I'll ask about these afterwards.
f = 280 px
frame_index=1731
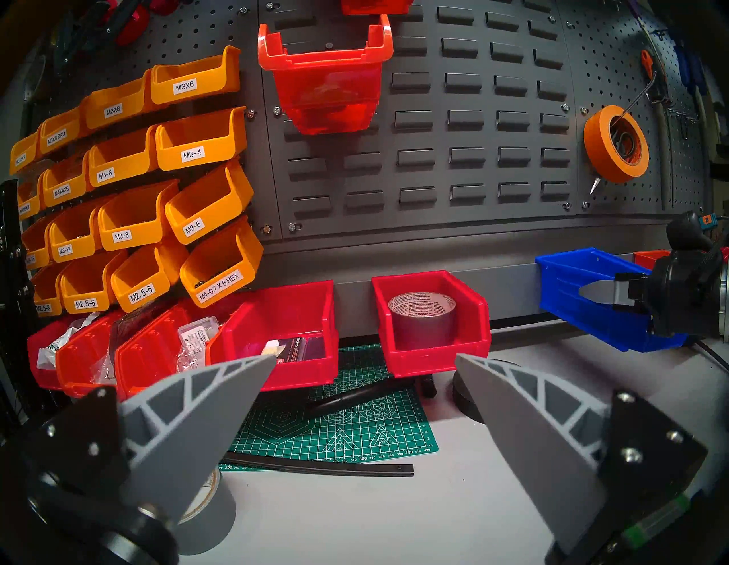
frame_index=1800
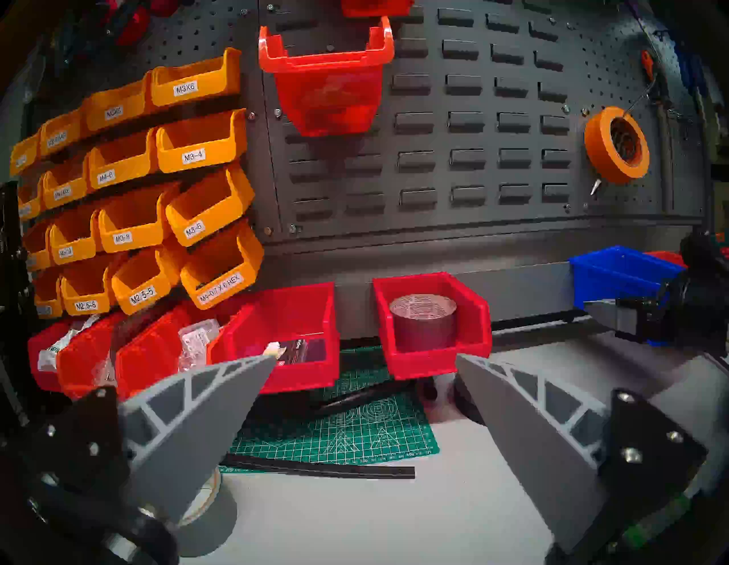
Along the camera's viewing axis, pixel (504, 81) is 34.1 cm out.
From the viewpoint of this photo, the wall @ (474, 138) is 36.2 cm away.
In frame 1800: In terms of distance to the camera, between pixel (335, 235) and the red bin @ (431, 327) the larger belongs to pixel (335, 235).
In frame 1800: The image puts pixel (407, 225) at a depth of 39.0 cm.
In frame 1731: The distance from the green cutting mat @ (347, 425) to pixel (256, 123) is 40.3 cm.
